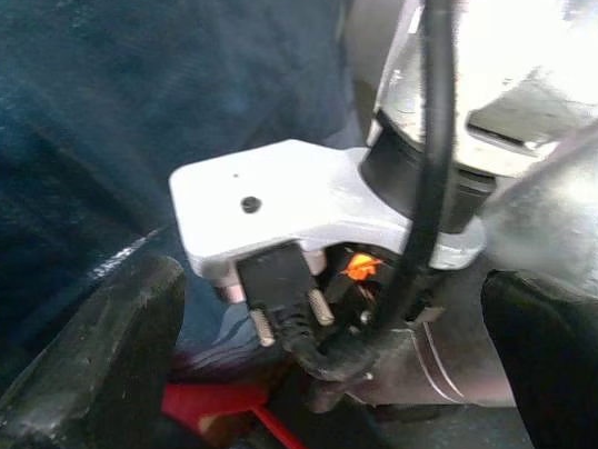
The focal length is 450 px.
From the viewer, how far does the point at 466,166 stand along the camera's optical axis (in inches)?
5.36

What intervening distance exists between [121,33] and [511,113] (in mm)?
188

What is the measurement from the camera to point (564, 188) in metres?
0.16

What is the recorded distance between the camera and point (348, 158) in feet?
0.52

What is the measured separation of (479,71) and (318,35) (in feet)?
0.90

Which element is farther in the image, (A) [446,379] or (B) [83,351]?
(A) [446,379]

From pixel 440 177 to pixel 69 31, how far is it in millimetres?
183

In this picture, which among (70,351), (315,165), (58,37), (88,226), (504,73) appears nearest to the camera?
(70,351)

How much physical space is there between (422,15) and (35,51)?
0.569 feet

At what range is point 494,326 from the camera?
9.9cm

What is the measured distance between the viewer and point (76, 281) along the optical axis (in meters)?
0.27

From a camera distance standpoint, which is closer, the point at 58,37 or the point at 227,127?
the point at 58,37

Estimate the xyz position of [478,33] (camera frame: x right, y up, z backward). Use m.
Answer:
(0.044, 0.047, -0.112)

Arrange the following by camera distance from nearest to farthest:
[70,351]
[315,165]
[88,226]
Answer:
[70,351] → [315,165] → [88,226]

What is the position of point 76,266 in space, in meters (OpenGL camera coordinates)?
(-0.129, -0.024, -0.261)

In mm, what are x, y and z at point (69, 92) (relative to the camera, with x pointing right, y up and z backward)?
(-109, 63, -215)

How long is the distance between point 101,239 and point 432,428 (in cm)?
62.9

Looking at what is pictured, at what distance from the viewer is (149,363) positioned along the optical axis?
7.7 centimetres

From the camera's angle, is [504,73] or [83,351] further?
[504,73]

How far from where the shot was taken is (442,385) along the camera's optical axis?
0.23 m

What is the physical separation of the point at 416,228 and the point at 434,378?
0.471 feet

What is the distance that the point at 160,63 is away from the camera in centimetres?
24.8

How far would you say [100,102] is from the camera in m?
0.23
